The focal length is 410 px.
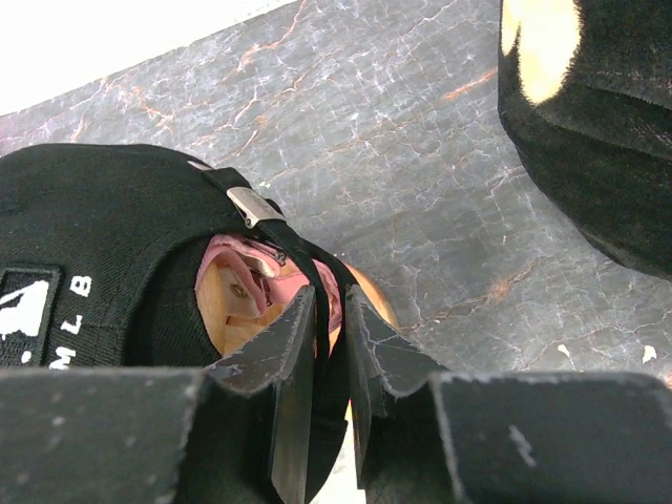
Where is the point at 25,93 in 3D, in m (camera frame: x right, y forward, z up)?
(-0.460, 0.601, 0.236)

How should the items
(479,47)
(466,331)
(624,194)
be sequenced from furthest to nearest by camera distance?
(479,47) > (466,331) > (624,194)

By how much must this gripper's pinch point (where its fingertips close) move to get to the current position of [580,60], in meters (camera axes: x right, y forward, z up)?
(0.094, 0.004, 0.090)

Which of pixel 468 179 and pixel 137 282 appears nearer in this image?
pixel 137 282

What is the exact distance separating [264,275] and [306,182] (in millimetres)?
246

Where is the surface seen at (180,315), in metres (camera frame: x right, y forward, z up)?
(-0.046, 0.120, -0.018)

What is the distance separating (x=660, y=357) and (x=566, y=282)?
2.68 inches

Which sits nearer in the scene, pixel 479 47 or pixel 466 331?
pixel 466 331

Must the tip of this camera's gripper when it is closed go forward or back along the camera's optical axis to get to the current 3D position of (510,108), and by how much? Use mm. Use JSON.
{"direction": "forward", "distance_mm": 59}

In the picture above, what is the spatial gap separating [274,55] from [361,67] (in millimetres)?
108

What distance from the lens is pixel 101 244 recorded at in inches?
4.70

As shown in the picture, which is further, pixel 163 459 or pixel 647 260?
pixel 647 260

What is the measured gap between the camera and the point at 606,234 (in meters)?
0.209

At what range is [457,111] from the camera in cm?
34.0

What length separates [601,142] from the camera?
0.568 feet

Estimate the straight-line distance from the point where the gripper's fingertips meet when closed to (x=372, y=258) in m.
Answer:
0.195

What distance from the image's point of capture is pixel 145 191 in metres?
0.138

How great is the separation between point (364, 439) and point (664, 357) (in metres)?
0.265

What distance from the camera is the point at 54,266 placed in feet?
0.369

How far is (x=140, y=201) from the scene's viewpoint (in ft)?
0.439

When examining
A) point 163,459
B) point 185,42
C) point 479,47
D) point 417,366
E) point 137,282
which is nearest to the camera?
point 163,459

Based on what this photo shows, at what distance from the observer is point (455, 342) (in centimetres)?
30.1

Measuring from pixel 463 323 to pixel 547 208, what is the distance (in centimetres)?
10.4

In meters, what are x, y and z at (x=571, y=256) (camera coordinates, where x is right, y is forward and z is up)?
(0.164, 0.283, -0.002)

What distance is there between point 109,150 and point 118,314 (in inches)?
2.93

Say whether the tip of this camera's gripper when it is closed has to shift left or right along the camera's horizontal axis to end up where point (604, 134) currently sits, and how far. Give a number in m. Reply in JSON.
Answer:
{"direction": "right", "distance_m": 0.110}

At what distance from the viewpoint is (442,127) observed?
34.2cm
